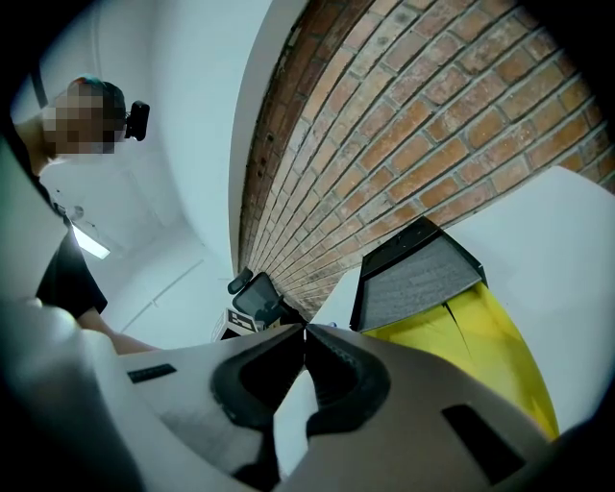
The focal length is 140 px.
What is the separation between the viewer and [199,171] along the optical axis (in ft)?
2.319

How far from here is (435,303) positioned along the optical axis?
0.455 ft

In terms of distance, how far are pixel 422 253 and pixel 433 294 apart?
0.349 ft

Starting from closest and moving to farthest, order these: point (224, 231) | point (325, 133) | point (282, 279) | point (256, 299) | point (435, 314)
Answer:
1. point (435, 314)
2. point (325, 133)
3. point (224, 231)
4. point (282, 279)
5. point (256, 299)

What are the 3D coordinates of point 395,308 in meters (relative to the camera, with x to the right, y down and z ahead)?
(0.131, 0.092, 0.190)

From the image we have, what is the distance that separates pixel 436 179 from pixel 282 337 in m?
0.427

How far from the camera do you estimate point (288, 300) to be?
148.9 cm

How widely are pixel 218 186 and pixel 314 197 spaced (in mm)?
525

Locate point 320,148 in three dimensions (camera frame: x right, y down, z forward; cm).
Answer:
(3.9, -30.5, 39.6)

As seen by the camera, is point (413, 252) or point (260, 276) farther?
point (260, 276)

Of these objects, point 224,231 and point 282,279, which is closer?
point 224,231

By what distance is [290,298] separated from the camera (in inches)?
55.65

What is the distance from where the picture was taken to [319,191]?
49.8cm

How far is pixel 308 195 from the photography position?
1.764ft

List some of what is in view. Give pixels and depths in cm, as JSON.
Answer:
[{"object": "box", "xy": [412, 280], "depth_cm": 20.4}]

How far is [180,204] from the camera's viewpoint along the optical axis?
190.7 cm

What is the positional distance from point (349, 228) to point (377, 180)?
7.76 inches

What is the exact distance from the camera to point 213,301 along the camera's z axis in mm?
2134
